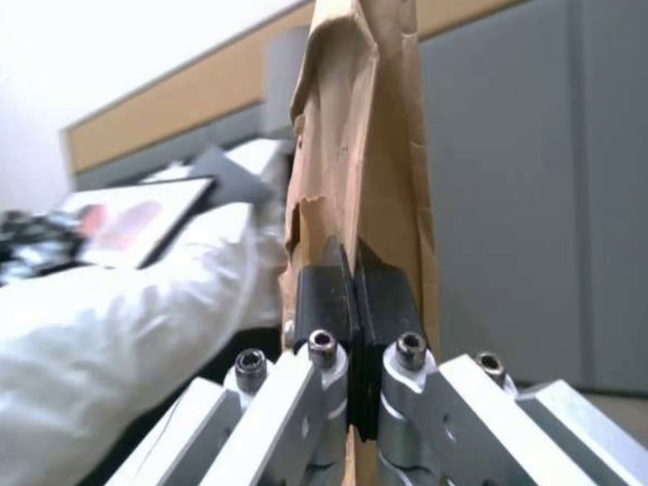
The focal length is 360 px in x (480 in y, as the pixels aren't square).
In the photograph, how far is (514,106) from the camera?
1081mm

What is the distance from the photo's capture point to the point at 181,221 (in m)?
0.961

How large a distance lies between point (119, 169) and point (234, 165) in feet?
4.159

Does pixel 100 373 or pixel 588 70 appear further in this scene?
pixel 588 70

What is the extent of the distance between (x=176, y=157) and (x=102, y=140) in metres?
0.602

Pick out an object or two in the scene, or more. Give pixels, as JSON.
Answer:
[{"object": "paper", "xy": [361, 130]}]

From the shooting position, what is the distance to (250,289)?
38.06 inches

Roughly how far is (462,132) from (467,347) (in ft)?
1.865

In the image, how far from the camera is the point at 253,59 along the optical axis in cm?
149.0

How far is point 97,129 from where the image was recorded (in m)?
2.081

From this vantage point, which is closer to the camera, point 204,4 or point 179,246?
point 179,246

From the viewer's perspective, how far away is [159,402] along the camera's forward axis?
0.803 metres

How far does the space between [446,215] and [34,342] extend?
1144 mm

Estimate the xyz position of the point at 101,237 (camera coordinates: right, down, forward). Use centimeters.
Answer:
(-70.5, -1.4, 110.5)

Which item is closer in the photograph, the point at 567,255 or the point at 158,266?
the point at 158,266

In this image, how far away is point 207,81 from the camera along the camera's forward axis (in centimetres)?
162.8

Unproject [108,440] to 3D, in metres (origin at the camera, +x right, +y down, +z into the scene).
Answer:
(-0.436, 0.300, 0.704)

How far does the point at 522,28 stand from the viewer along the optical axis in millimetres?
1034
